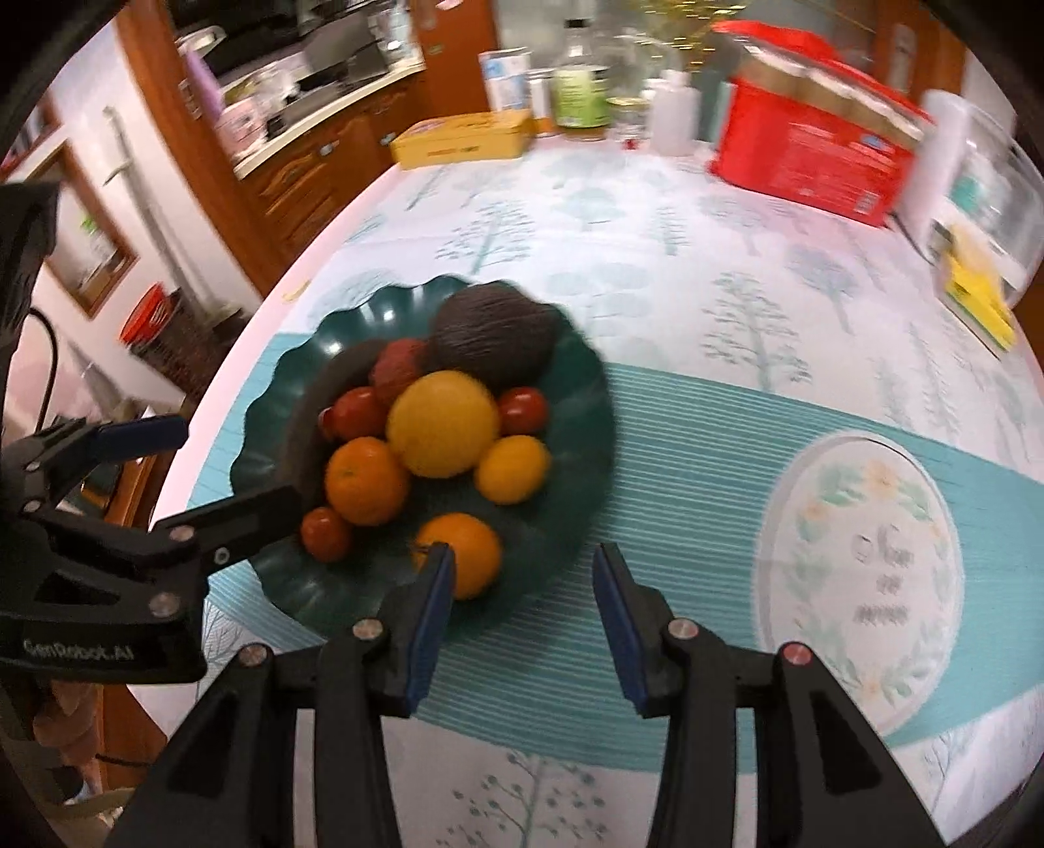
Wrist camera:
### If this shot were displayed unmirrored, unlike a selfie preview, is the small red tomato at (x=324, y=531) on the left or right of the dark avocado?
left

### Reading the picture upward from its lower edge, which comes last, the small red tomato at (x=324, y=531) or the dark avocado?
the dark avocado

### If the small red tomato at (x=324, y=531) and the dark avocado traded places, would the dark avocado then be on the left or right of the small red tomato at (x=324, y=531) in the photo?
left

